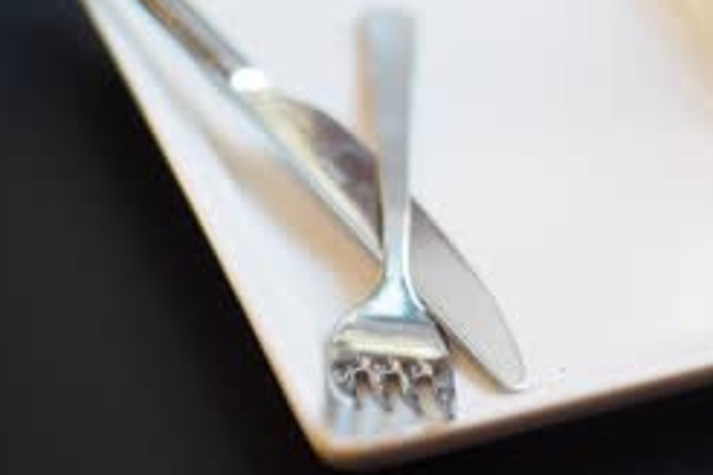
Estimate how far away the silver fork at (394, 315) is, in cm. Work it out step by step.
Edge pixels: (373, 8), (419, 416)
Physical span ~ 8.3 cm
Span in the image = sqrt((419 - 373)**2 + (416 - 8)**2) = 411 px
Focal length ~ 2960 px
Distance = focal length * physical span / span in the image = 2960 * 8.3 / 411 = 59.8 cm
